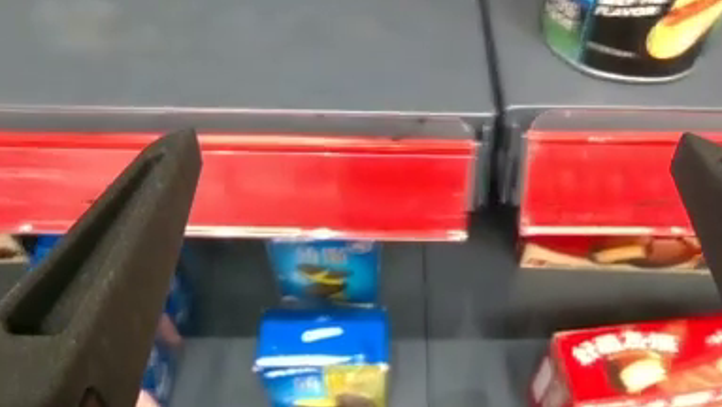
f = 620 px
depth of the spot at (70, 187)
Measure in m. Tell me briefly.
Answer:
Looking through the camera, the spot at (70, 187) is about 0.229 m away.
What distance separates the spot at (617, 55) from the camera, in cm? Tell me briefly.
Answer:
The spot at (617, 55) lies at roughly 20.6 cm from the camera.
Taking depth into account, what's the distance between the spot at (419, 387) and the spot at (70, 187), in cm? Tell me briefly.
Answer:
As the crow flies, the spot at (419, 387) to the spot at (70, 187) is 40.2 cm.
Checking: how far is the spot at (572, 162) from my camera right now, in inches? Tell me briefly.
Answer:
In this image, the depth of the spot at (572, 162) is roughly 8.4 in.
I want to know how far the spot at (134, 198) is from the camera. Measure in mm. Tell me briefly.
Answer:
The distance between the lens and the spot at (134, 198) is 100 mm.
